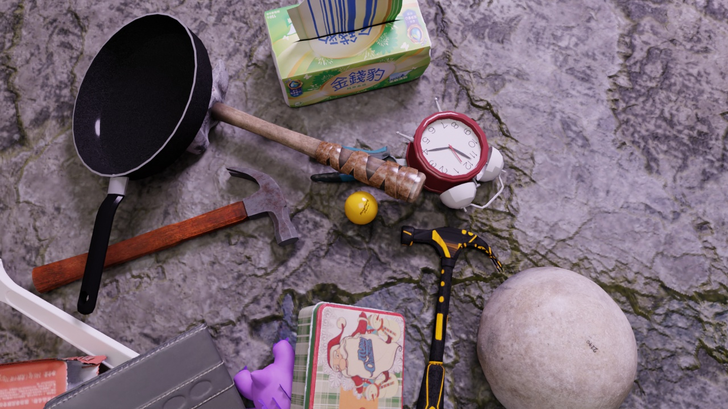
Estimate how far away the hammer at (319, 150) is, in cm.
63.1
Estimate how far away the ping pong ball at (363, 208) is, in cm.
62.3
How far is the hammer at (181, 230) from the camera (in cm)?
61.8
